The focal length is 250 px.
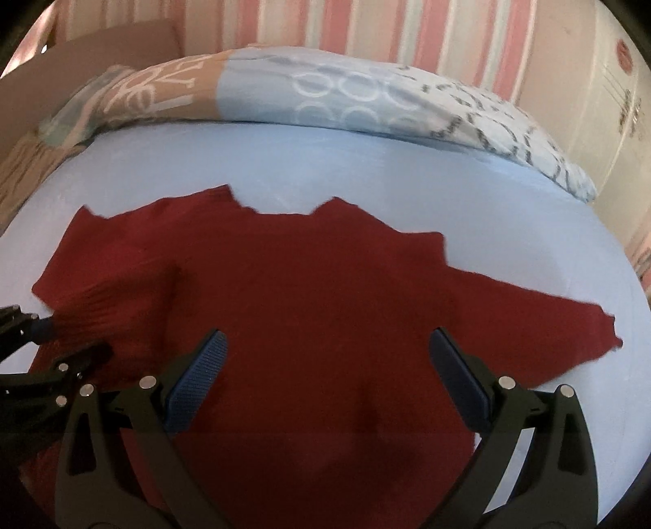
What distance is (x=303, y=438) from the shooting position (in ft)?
0.42

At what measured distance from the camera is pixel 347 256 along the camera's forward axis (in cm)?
23.3

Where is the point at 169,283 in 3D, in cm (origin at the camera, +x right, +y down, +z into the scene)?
(-13.4, 2.0, 18.6)

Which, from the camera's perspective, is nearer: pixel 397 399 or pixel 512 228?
pixel 397 399

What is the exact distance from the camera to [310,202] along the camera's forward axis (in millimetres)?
306

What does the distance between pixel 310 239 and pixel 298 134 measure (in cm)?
32.7

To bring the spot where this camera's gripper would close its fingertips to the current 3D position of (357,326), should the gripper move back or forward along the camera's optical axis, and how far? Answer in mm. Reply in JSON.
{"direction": "forward", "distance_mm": 58}

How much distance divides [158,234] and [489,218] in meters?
0.46

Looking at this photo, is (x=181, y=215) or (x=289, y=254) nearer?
(x=289, y=254)

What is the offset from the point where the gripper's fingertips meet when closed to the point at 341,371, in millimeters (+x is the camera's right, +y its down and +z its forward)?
(10, 41, 34)

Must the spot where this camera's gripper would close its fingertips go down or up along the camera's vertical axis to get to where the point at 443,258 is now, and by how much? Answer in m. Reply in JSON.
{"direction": "up", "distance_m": 0.039}

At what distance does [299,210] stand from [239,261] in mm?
106

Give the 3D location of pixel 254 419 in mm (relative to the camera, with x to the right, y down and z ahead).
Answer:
(-46, 101, 133)

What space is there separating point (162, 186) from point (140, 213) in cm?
7.5

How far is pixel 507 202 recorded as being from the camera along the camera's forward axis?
37.9 cm

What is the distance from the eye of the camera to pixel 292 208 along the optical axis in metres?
0.30

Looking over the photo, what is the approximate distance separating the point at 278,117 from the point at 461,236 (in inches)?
17.74

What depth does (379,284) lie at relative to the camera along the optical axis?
0.21m

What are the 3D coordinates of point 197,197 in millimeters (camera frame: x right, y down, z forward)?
(-161, -79, 281)

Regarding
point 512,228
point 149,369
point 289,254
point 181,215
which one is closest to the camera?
point 149,369

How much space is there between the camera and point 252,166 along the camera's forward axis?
1.194 ft

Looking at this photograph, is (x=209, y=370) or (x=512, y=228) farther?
(x=512, y=228)

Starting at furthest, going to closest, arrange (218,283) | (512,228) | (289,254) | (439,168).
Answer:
1. (439,168)
2. (512,228)
3. (289,254)
4. (218,283)

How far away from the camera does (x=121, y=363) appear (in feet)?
0.44

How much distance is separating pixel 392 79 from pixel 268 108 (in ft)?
1.02

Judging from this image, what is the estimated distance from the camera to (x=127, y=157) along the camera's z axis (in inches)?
15.56

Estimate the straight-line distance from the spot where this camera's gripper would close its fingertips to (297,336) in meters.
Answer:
0.06
